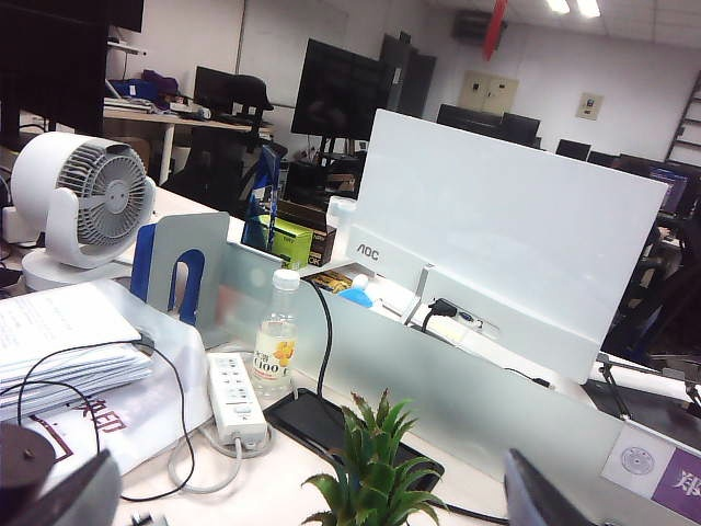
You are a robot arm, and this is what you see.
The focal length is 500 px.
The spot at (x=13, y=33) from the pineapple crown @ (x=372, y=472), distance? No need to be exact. 1525 mm
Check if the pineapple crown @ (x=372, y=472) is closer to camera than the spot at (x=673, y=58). yes
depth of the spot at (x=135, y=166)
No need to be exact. Close to 960 mm.
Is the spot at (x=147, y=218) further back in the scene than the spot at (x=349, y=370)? yes
